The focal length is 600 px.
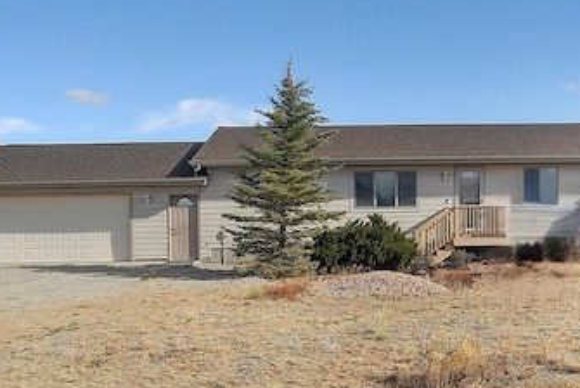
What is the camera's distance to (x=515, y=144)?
59.2 ft

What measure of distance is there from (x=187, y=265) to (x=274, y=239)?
15.1 feet

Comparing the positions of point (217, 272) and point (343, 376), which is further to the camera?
point (217, 272)

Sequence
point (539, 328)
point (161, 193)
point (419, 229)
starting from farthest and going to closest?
point (161, 193)
point (419, 229)
point (539, 328)

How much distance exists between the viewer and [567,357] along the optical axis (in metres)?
5.81

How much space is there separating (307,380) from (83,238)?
15799 mm

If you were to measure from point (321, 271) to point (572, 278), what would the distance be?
5633mm

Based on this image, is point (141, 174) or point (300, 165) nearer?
point (300, 165)

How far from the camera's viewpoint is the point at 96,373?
6105 millimetres

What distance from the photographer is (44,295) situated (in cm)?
1275

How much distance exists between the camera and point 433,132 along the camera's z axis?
65.4 ft

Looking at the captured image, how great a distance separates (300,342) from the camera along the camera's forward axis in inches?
278

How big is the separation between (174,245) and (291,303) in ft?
32.6

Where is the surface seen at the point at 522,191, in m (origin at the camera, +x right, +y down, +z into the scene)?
(6.92, -0.08, 17.33)

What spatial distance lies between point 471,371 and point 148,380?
3071mm

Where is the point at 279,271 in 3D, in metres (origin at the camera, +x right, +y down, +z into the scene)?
(-0.23, 1.83, 14.09)

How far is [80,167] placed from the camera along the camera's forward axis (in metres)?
20.5

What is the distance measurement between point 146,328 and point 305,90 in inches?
316

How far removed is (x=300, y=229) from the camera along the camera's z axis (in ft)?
49.9

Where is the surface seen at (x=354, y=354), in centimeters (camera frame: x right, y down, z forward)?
(70, 175, 639)

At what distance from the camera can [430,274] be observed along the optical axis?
44.3ft

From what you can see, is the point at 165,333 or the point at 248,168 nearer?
the point at 165,333

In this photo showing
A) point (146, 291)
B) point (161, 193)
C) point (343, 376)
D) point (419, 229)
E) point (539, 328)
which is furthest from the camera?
point (161, 193)
